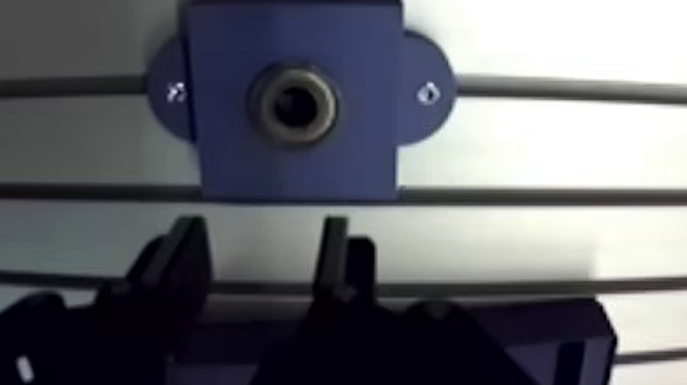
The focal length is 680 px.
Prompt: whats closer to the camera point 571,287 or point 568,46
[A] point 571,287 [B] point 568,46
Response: B

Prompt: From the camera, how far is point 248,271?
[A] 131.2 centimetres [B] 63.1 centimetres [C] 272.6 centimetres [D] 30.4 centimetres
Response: D

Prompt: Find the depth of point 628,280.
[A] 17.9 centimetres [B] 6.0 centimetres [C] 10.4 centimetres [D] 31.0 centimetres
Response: D

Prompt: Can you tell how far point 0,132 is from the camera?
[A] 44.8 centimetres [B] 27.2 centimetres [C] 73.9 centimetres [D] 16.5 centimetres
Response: B

